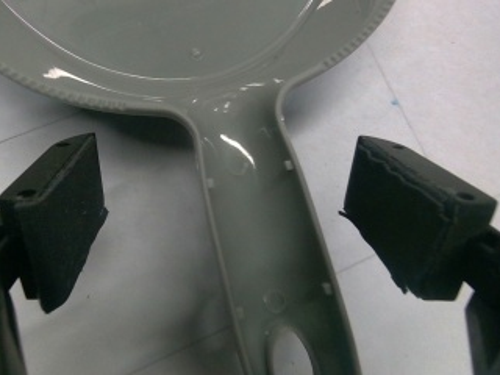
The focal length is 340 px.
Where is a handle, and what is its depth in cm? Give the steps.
Pixel: (282, 288)
Edges: (232, 91), (291, 329)
Span in the image = √((291 - 232)² + (329 - 91)²) = 245 px
Physical span ≈ 7.2 cm
Distance = focal length × physical span / span in the image = 340 × 7.2 / 245 = 10.0 cm
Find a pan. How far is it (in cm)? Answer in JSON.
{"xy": [199, 63], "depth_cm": 12.8}
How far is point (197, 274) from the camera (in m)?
0.117
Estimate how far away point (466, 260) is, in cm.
7.0
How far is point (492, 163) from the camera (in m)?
0.130
